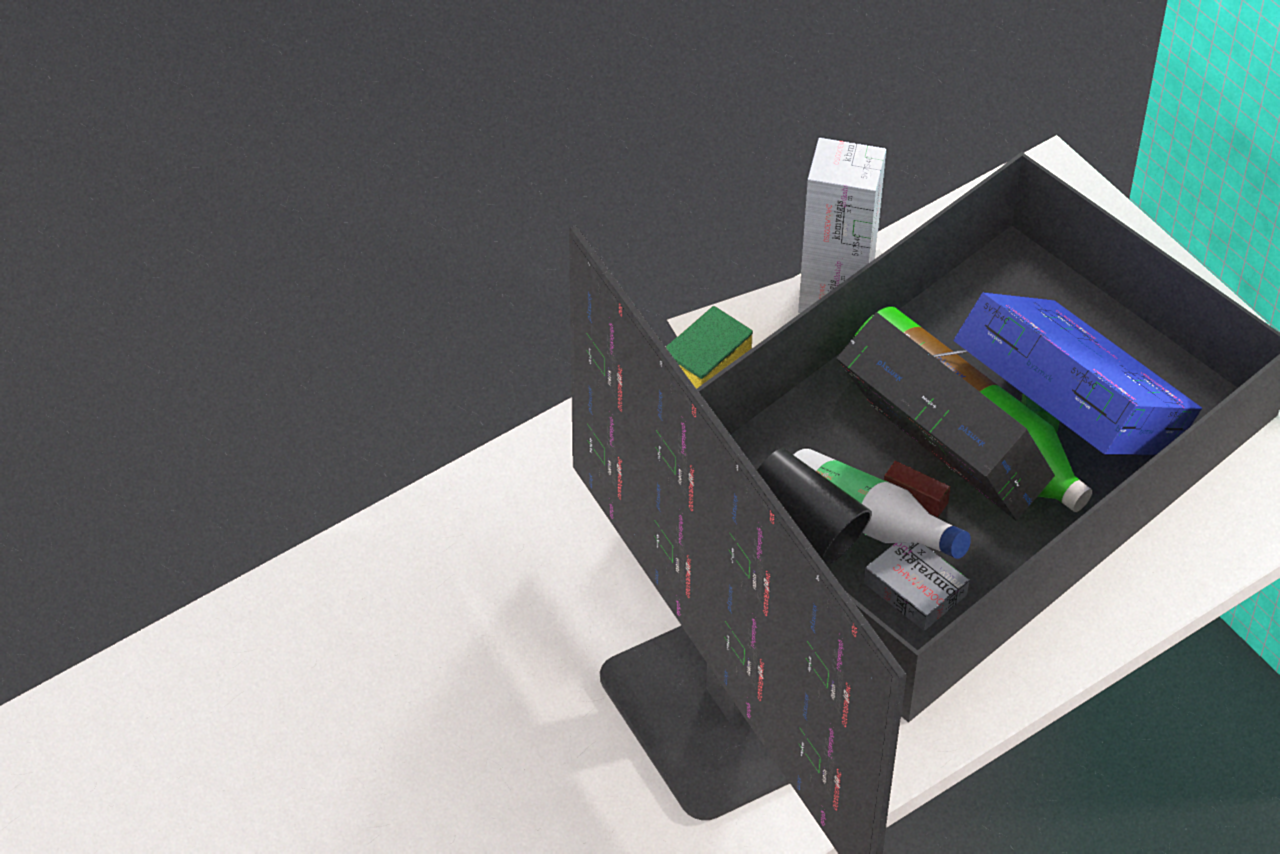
Which is nearest the camera out of the spot at x=467, y=307 and the spot at x=998, y=642?
Answer: spot at x=998, y=642
Which is farther away in this picture, the spot at x=1059, y=727 or the spot at x=902, y=523?
Answer: spot at x=1059, y=727
What's the depth of the box near x=839, y=216 in this frame, in m? Just the number.
Answer: 3.33
